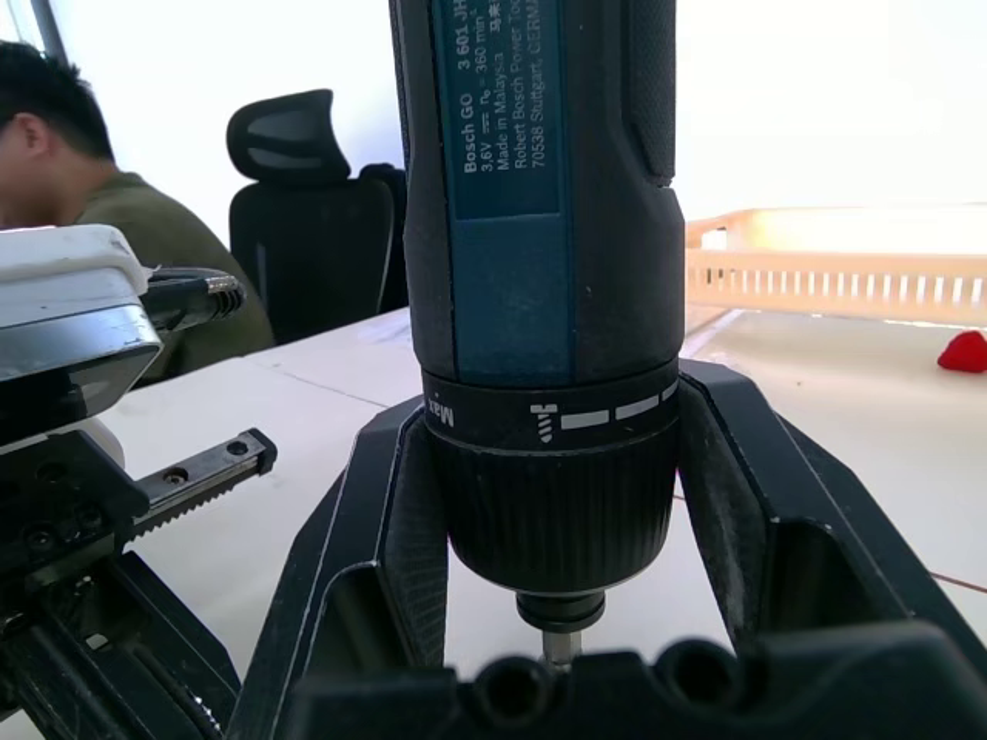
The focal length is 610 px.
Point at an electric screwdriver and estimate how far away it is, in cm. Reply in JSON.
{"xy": [546, 227], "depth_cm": 6.8}
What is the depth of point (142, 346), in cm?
9.5
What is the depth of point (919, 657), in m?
0.047
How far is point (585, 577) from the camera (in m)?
0.082
